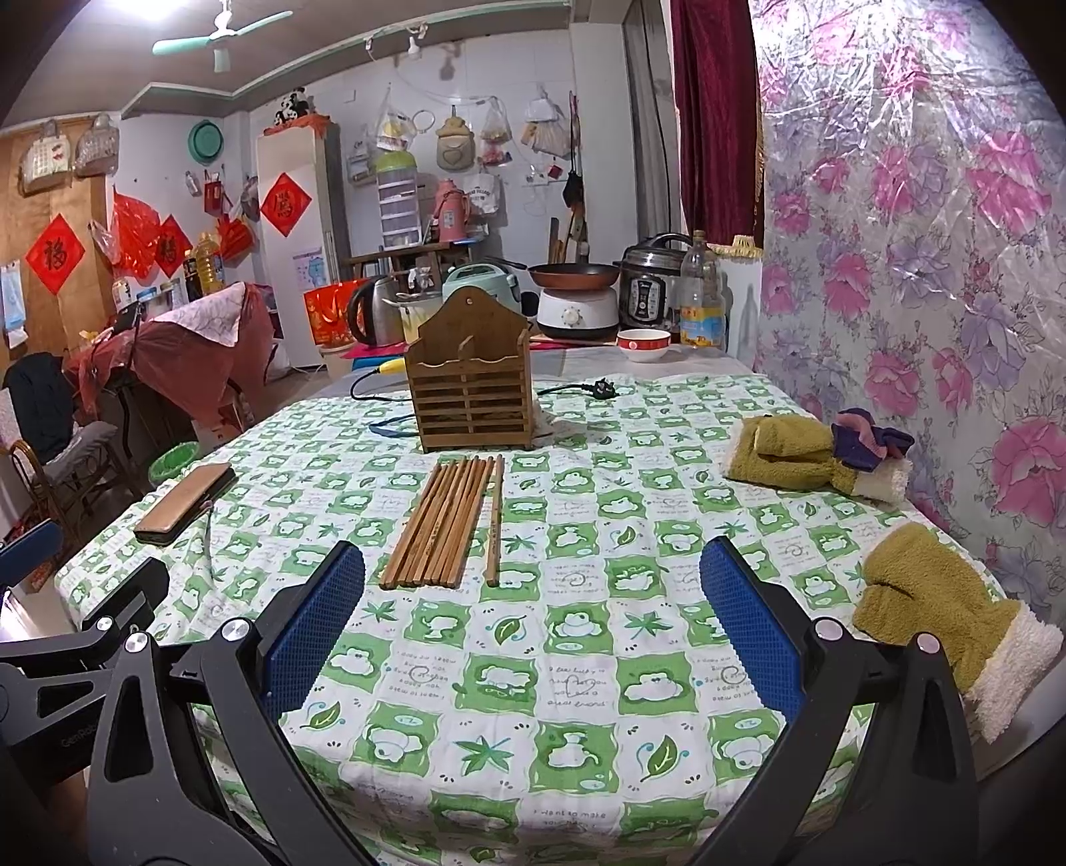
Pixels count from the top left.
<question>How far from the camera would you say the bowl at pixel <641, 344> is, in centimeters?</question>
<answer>84.1 centimeters.</answer>
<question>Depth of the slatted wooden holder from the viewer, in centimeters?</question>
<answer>47.9 centimeters.</answer>
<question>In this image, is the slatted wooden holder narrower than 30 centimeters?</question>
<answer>Yes.</answer>
